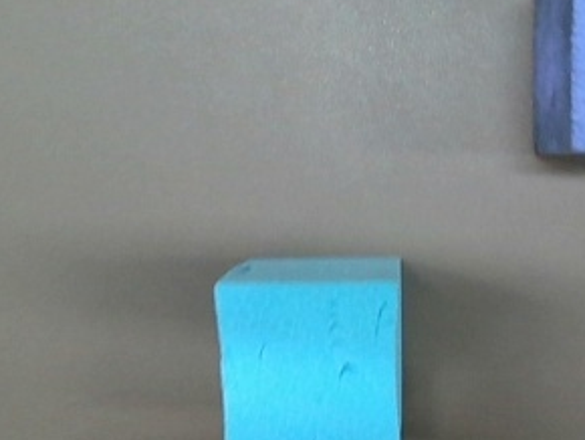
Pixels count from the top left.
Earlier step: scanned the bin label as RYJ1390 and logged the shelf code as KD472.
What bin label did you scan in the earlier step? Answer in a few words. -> RYJ1390
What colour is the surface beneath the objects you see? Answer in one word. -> grey
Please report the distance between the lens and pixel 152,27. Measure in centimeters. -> 30.5 cm
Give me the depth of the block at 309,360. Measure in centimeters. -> 24.7 cm
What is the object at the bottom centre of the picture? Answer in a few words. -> a bright blue block
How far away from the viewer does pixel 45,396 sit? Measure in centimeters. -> 32.2 cm
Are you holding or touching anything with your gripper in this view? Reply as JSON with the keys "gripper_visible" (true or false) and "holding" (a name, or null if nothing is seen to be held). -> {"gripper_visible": false, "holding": null}
